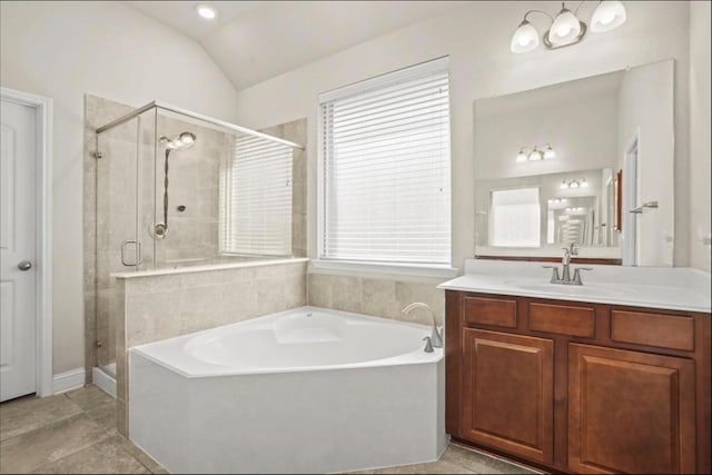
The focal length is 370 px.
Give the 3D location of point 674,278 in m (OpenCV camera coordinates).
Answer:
(1.60, 0.21, 1.86)

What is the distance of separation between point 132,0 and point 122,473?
3.22 metres

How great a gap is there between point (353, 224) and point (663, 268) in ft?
6.61

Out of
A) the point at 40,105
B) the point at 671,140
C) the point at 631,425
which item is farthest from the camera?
the point at 40,105

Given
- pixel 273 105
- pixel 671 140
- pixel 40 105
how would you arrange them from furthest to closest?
pixel 273 105 → pixel 40 105 → pixel 671 140

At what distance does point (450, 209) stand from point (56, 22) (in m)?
3.04

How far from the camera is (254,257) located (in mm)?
2934

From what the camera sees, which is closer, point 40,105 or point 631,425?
point 631,425

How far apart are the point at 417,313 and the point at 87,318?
2.44 m

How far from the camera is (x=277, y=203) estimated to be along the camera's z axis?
3193 millimetres

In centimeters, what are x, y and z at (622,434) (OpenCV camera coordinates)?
(111, 82, 153)

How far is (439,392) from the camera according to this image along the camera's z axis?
188cm

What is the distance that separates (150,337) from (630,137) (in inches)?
113

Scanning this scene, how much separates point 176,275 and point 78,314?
1.08m

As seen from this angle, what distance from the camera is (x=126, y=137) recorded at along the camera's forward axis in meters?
2.56

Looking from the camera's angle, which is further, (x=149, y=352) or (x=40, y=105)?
(x=40, y=105)

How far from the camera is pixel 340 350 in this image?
2678mm

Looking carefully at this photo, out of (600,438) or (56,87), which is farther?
(56,87)

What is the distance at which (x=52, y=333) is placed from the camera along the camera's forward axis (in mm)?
2566

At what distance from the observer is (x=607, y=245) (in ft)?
6.66

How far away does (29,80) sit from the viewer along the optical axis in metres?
2.46

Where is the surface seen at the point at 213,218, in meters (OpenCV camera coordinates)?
(-1.09, -0.14, 2.81)

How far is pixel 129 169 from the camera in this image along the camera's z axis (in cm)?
254
